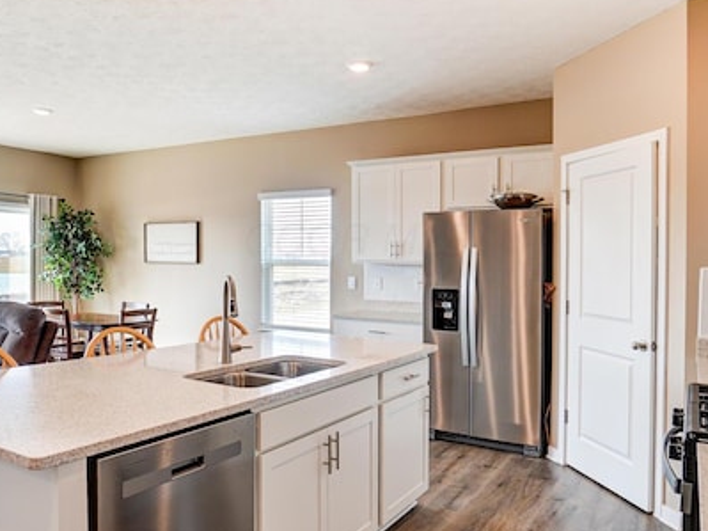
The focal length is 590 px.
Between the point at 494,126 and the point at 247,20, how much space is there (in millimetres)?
2548

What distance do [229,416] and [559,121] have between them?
3.06 meters

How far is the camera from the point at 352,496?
258 centimetres

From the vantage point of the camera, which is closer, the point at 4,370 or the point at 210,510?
the point at 210,510

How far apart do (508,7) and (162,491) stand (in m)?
2.71

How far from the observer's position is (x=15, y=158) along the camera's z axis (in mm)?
6956

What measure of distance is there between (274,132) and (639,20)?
384cm

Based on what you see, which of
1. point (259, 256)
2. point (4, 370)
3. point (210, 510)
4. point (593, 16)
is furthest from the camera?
point (259, 256)

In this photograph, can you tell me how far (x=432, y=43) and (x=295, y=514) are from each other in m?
2.70

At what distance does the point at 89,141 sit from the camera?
21.7 ft

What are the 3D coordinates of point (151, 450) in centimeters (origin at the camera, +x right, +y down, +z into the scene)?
(-56, 51, 169)

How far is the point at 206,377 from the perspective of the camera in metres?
2.49

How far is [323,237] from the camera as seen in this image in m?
5.95

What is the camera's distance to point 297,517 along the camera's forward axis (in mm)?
2261

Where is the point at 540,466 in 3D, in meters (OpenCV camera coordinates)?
(1.22, 1.31, 3.95)

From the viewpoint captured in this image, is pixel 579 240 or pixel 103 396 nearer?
pixel 103 396

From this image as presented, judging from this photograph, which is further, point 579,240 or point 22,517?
point 579,240

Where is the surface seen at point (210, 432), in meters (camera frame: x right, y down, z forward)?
(-0.44, 0.51, 1.87)

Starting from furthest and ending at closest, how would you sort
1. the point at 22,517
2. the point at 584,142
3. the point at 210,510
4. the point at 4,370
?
the point at 584,142
the point at 4,370
the point at 210,510
the point at 22,517

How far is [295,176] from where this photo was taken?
610cm

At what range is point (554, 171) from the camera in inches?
161

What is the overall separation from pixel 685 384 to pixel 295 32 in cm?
280

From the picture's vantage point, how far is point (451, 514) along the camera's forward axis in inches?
126
